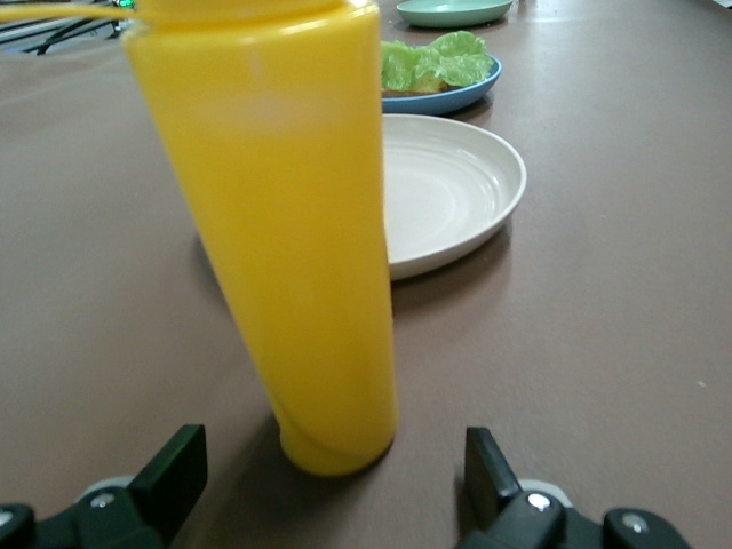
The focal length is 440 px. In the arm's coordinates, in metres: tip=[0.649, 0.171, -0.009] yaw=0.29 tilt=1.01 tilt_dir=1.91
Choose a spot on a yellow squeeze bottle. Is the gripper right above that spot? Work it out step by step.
Yellow squeeze bottle: at (263, 90)
Spot straight below the gripper: (339, 437)
Gap right in the image ≈ 0.006 m, ignoring height (the point only appears left of the landing spot because of the viewpoint)
Gap up in the image ≈ -0.018 m, ignoring height (the point only appears above the landing spot because of the viewpoint)
Image right, in the arm's axes = (cos(yaw), sin(yaw)) = (cos(0.29), sin(0.29)) = (0.958, 0.286)
Image up, in the arm's axes = (-sin(yaw), cos(yaw)) = (-0.286, 0.958)
Move = gap right × image right + gap up × image up = 0.006 × (0.958, 0.286) + (-0.018) × (-0.286, 0.958) = (0.011, -0.016) m
Goal = tip + move = (0.649, 0.171) + (0.011, -0.016) = (0.660, 0.155) m
Length of the move = √(0.011² + (-0.016)²) = 0.019 m
Lined up (within 0.02 m)? 0.019 < 0.02, so yes
